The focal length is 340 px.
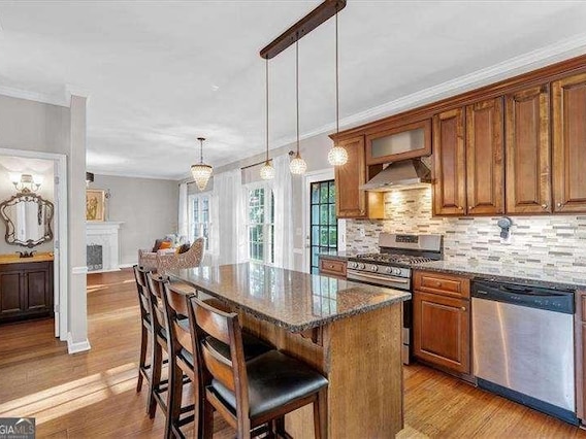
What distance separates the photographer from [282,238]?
541cm

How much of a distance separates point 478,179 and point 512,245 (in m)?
0.64

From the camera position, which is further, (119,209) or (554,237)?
(119,209)

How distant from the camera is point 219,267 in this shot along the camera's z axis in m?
2.83

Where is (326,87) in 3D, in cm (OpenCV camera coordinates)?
(35, -136, 344)

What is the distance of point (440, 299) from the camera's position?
110 inches

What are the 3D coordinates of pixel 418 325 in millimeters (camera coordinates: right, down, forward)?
(1126, 949, 2982)

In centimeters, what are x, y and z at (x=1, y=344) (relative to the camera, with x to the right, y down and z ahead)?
(-313, 135, 368)

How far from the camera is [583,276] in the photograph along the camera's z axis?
2.31 metres

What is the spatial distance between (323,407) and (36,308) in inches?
186

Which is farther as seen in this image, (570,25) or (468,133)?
(468,133)

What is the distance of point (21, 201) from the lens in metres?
5.25

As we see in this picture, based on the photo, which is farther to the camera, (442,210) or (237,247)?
(237,247)

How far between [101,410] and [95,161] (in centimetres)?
621

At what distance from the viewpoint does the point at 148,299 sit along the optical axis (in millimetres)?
2244

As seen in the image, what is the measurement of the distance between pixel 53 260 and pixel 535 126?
5.76 meters

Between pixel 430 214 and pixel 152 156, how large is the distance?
18.1ft

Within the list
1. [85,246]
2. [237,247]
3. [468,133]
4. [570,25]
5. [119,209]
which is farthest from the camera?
[119,209]

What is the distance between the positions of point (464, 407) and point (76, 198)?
13.0 ft

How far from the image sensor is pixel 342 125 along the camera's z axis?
447cm

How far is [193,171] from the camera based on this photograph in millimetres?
4925

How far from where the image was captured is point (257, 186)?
6.28 metres

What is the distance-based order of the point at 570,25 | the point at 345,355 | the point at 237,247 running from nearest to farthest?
the point at 345,355
the point at 570,25
the point at 237,247
